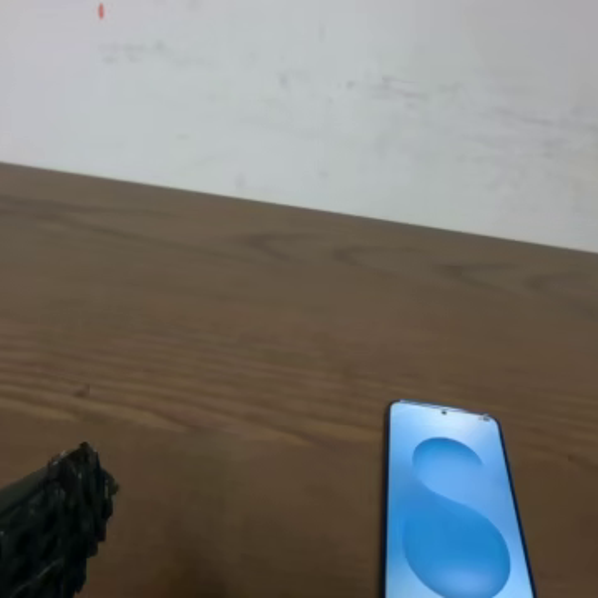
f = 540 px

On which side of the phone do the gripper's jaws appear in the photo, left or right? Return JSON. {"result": "left"}
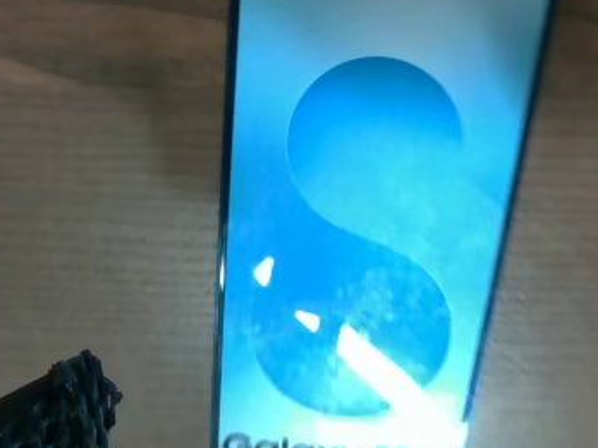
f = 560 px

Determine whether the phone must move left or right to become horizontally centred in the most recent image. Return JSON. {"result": "left"}
